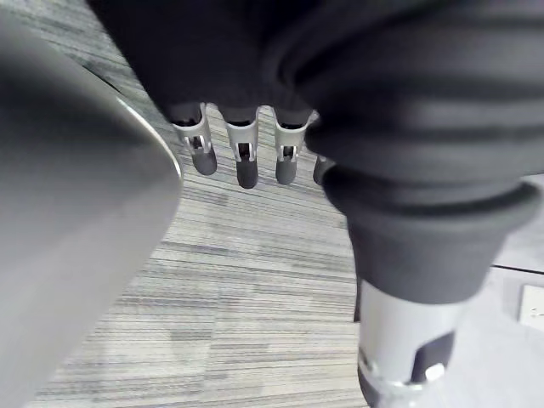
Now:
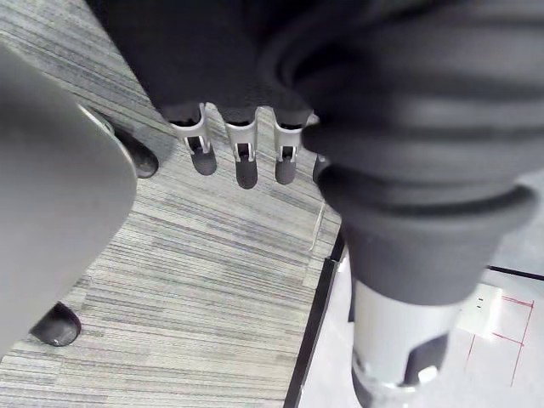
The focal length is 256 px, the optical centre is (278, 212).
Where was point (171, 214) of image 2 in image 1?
[266, 263]
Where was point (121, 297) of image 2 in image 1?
[237, 341]
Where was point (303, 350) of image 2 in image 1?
hidden
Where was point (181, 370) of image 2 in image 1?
[288, 394]
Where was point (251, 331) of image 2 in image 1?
[338, 350]
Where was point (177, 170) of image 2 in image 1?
[266, 225]
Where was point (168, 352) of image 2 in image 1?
[277, 381]
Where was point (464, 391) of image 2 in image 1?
out of view
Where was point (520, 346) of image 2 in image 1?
out of view
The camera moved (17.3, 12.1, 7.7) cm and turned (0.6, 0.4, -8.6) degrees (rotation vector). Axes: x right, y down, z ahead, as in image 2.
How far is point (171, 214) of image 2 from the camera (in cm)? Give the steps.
Same point in image 1: (266, 263)
Lens distortion: small
Without the rotation = (266, 263) rotated by (-0.6, -0.4, 8.6) degrees = (256, 263)
Shift in x = 256 - 171 = 85 px
Pixels from centre = 256 - 278 = -22 px
Depth = (focal length × move right - pixels from centre × move ahead) / shift = (256 × 17.3 - (-22) × 7.7) / 85 = (4428.8 - (-169.4)) / 85 = 4598.2 / 85 = 54.1 cm
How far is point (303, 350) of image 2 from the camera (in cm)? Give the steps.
Same point in image 1: hidden, so can't triangulate
Estimated depth ≈ 72.0 cm
